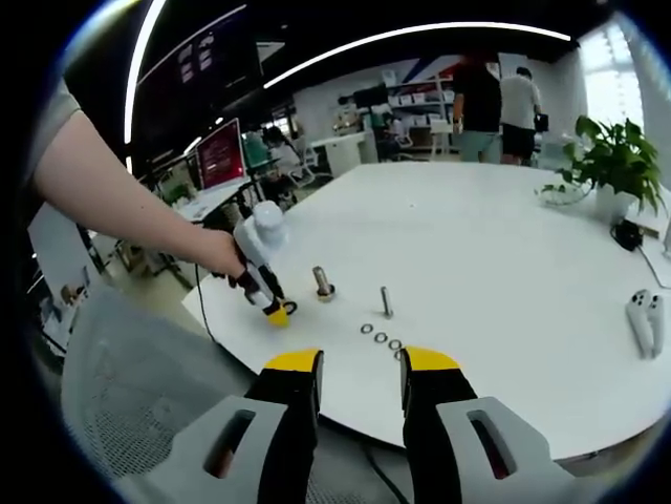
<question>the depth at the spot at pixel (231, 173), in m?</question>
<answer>Around 0.710 m.</answer>
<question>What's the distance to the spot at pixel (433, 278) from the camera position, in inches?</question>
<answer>15.1 in, roughly.</answer>
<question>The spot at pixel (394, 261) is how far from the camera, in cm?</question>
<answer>The depth is 44.8 cm.</answer>
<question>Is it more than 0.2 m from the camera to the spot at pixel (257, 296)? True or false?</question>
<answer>true</answer>
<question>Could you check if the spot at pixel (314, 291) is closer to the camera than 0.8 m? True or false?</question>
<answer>true</answer>
